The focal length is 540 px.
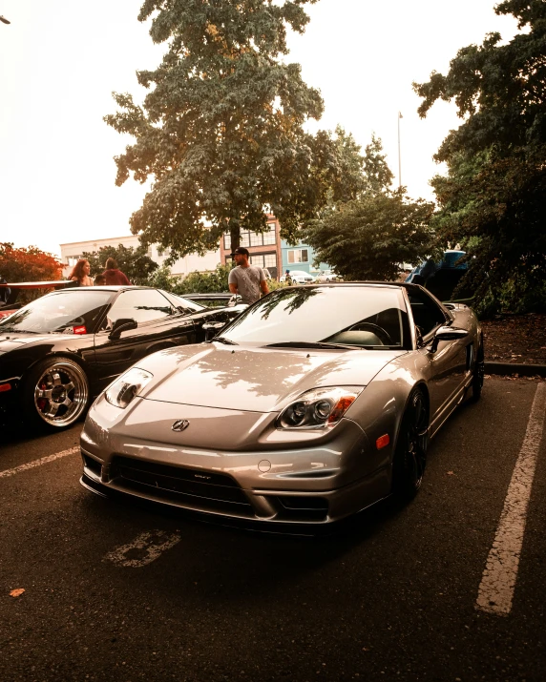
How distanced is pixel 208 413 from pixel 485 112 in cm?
2163

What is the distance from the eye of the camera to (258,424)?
2568 millimetres

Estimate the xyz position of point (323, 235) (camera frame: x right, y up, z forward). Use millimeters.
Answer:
(1344, 2843, 14508)

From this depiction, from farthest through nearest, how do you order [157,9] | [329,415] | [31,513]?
[157,9] → [31,513] → [329,415]

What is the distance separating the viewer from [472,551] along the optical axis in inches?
105

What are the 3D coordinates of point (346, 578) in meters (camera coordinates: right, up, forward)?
(0.33, -1.07, 2.44)

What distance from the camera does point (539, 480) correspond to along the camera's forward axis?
3.57 m

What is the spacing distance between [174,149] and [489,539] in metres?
25.0

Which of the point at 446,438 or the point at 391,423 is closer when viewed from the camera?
the point at 391,423

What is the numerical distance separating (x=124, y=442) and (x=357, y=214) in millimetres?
12623

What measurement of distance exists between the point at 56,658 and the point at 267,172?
24381 millimetres

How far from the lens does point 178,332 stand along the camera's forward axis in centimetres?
620

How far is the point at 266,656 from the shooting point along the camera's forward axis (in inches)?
75.6

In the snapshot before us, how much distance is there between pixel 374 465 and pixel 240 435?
682mm

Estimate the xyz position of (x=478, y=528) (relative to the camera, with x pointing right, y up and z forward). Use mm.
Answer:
(1106, -1011, 2906)

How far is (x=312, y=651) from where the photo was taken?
1.95 m

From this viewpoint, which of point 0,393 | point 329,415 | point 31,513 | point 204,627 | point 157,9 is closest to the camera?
point 204,627

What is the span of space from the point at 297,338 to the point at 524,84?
829 inches

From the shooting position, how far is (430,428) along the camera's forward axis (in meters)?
3.59

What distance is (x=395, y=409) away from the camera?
9.46 feet

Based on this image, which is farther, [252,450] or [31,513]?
[31,513]

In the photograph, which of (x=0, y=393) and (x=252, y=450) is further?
(x=0, y=393)

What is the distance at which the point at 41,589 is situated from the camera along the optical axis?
2.36m
